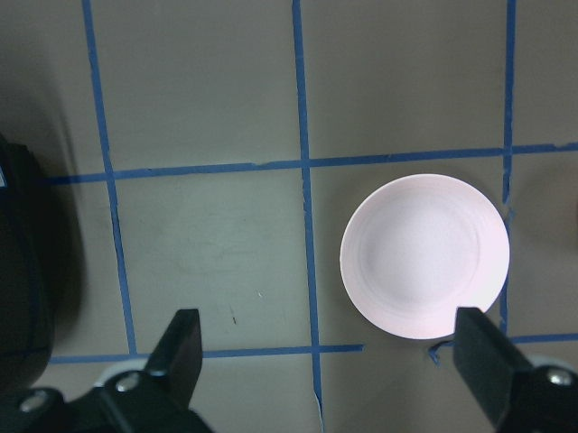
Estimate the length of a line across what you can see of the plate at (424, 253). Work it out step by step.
Physical span ≈ 19.6 cm
Edge pixels: (353, 301), (495, 208)
Span in pixels = sqrt((495 - 353)^2 + (301 - 208)^2) = 170 px
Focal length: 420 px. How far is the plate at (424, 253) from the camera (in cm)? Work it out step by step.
Depth = focal length * physical span / span in pixels = 420 * 19.6 / 170 = 48.4 cm
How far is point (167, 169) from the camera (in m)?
0.512
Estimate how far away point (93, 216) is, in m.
0.524
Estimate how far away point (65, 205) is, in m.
0.522
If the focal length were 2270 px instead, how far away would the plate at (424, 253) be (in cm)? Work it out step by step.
Depth = focal length * physical span / span in pixels = 2270 * 19.6 / 170 = 261.7 cm
